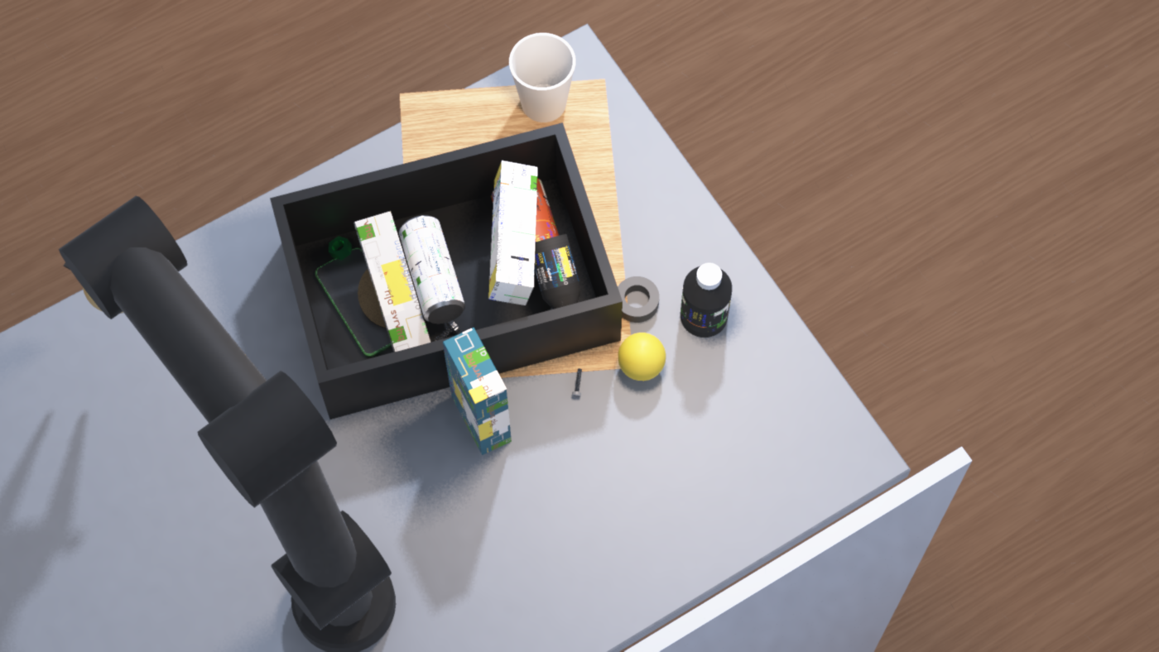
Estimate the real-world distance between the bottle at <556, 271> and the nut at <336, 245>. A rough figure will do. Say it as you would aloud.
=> Thirty-one centimetres
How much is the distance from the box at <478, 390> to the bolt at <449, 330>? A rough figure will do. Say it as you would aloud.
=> Twenty-two centimetres
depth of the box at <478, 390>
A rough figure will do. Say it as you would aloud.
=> Two hundred thirty-three centimetres
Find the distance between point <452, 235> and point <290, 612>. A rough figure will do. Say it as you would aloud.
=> Fifty-four centimetres
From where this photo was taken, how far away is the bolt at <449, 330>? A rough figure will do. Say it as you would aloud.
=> Two hundred fifty-three centimetres
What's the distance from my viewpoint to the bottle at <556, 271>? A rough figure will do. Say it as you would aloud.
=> Two hundred forty-seven centimetres
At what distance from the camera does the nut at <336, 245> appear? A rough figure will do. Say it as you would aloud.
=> Two hundred fifty-nine centimetres
